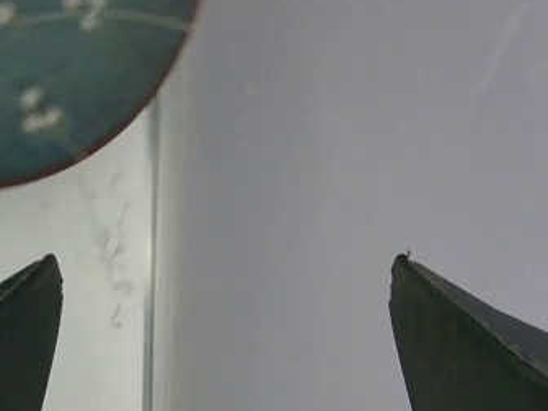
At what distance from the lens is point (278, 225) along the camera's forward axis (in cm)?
34.5

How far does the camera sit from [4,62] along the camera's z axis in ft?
0.689

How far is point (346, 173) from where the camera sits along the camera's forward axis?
31.8 cm

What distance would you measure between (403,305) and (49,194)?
164 mm

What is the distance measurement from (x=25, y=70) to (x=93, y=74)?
0.092 ft

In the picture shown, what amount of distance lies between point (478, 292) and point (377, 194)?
6.4 cm

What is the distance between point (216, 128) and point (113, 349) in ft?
0.418

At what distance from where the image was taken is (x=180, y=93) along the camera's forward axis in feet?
1.037

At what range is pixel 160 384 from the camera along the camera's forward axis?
33.5 centimetres

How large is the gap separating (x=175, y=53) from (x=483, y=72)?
0.131 metres

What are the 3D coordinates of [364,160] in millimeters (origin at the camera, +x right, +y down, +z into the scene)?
(43, -22, 312)

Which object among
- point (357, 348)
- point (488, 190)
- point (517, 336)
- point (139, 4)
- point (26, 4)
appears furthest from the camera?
point (357, 348)

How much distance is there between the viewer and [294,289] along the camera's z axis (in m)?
0.347

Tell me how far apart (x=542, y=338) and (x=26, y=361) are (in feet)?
0.301

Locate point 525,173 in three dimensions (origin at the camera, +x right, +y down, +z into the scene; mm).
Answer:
(106, -14, 275)

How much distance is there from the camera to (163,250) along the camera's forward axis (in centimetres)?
31.9

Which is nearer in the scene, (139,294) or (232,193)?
(139,294)

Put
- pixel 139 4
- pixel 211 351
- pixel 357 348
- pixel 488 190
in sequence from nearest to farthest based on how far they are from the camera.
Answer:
pixel 139 4
pixel 488 190
pixel 357 348
pixel 211 351

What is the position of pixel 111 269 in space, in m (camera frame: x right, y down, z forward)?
(-0.074, 0.029, 0.288)

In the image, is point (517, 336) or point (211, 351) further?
point (211, 351)

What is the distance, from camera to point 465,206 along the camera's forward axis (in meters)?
0.290

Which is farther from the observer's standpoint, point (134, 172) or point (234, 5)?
point (234, 5)

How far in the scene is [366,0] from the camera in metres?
0.298
